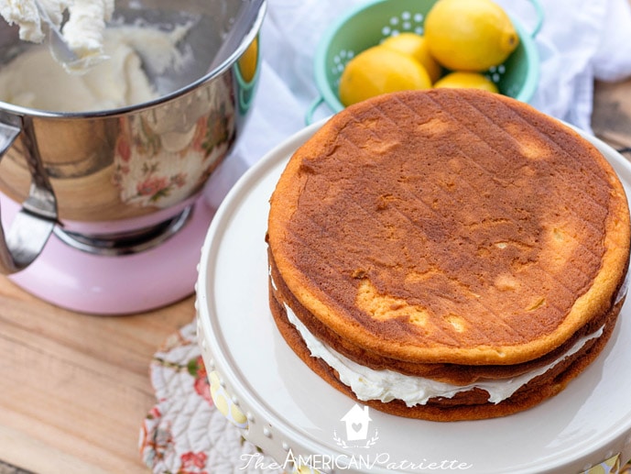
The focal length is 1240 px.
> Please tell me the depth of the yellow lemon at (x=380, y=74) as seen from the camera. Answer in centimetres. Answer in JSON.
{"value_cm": 103.2}
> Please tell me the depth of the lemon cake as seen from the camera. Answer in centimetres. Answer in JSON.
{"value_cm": 75.4}
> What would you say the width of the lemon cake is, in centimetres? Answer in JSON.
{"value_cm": 21.9}
